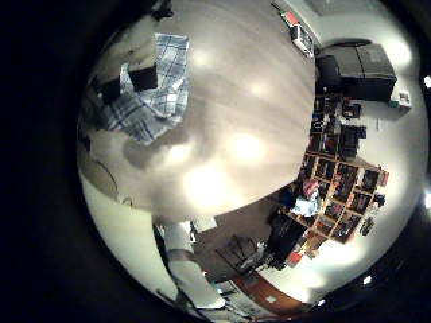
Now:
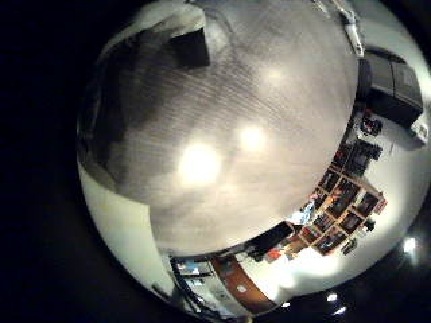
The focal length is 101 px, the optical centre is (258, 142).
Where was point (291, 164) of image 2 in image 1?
[268, 122]
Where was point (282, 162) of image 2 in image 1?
[262, 119]
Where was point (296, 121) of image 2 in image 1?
[264, 100]
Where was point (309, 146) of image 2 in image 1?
[276, 113]
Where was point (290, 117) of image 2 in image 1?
[260, 98]
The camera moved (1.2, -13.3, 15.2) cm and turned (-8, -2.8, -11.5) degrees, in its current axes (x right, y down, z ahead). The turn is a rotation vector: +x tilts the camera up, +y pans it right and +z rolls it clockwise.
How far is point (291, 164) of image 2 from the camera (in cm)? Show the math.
Match in image 1: (268, 122)
Lens distortion: small
Corrected for the turn = (268, 122) rotated by (8, 2.8, 11.5) degrees = (279, 110)
Shift in y = 110 - 164 = -54 px
Pixels from centre = 110 - 142 = -32 px
Depth = (focal length * move down - pixels from centre * move ahead) / shift = (101 * (-13.3) - (-32) * 15.2) / (-54) = (-1343.3 - (-486.4)) / (-54) = -856.9 / (-54) = 15.9 cm
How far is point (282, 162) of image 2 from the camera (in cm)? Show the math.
Match in image 1: (262, 119)
Lens distortion: small
Corrected for the turn = (262, 119) rotated by (8, 2.8, 11.5) degrees = (273, 105)
Shift in y = 105 - 162 = -57 px
Pixels from centre = 105 - 142 = -37 px
Depth = (focal length * move down - pixels from centre * move ahead) / shift = (101 * (-13.3) - (-37) * 15.2) / (-57) = (-1343.3 - (-562.4)) / (-57) = -780.9 / (-57) = 13.7 cm
